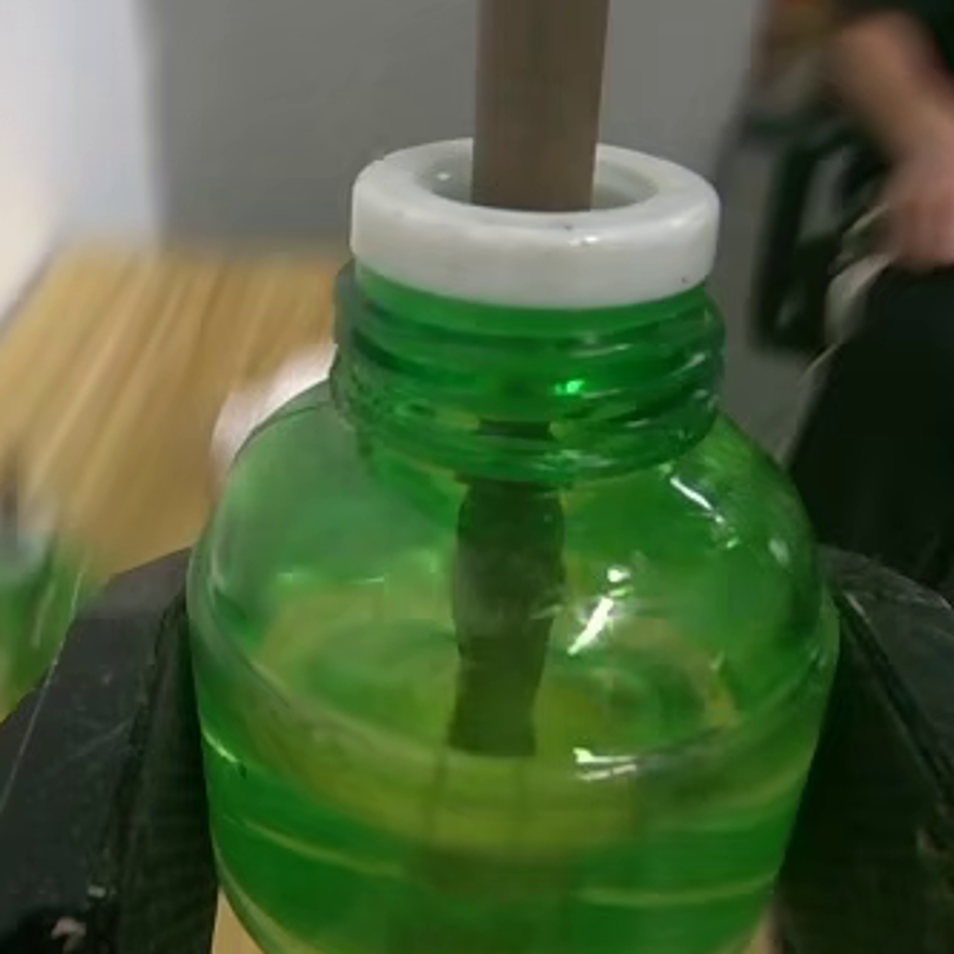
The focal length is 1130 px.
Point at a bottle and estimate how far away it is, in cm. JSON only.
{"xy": [514, 465], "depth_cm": 6.7}
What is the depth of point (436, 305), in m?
0.064
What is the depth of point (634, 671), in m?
0.067
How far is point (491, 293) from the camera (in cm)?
6.2
